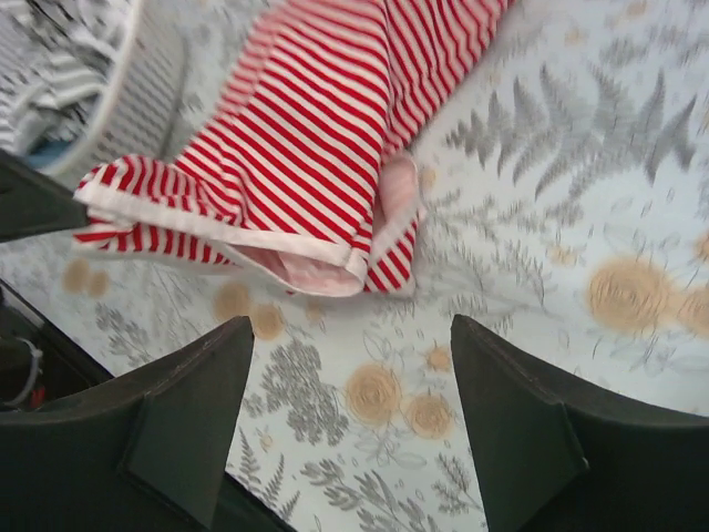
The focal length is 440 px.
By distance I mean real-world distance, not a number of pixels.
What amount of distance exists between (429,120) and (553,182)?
106 millimetres

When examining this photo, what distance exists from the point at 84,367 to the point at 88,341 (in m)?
0.025

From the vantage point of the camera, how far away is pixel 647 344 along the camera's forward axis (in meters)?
0.247

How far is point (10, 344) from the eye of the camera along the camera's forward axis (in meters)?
0.417

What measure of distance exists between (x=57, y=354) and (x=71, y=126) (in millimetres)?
239

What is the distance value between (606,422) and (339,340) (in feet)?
0.879

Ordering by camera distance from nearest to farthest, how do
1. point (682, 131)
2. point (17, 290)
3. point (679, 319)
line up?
1. point (679, 319)
2. point (682, 131)
3. point (17, 290)

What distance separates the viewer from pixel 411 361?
0.298 meters

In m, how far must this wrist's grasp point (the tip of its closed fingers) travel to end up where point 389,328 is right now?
0.165

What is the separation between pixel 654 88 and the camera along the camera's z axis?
27.9 centimetres

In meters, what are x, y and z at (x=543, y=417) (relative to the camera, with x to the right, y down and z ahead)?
(0.034, 0.026, 0.077)

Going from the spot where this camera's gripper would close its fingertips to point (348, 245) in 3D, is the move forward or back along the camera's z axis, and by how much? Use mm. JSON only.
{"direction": "forward", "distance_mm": 120}

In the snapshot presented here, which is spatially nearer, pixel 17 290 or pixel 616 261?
pixel 616 261

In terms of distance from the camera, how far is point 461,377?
13.7cm

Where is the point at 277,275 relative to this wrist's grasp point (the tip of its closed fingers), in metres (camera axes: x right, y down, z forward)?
(-0.048, -0.016, 0.130)

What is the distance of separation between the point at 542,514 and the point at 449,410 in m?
0.209

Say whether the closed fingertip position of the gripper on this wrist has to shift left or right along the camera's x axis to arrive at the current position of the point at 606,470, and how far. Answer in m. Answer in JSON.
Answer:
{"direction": "right", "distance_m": 0.035}

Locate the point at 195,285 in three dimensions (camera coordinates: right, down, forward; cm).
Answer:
(-14.4, 1.3, 39.1)

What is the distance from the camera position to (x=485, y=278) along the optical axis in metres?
0.292

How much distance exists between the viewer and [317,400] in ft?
1.045

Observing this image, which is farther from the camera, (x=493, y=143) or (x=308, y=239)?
(x=493, y=143)

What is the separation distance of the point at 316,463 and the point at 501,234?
0.206 metres

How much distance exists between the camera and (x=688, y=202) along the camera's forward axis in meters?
0.256

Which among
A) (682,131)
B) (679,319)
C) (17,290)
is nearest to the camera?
(679,319)

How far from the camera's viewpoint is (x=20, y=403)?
0.425 metres

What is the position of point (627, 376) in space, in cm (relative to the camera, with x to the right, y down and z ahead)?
(15.6, 6.0, 24.7)

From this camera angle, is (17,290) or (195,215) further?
(17,290)
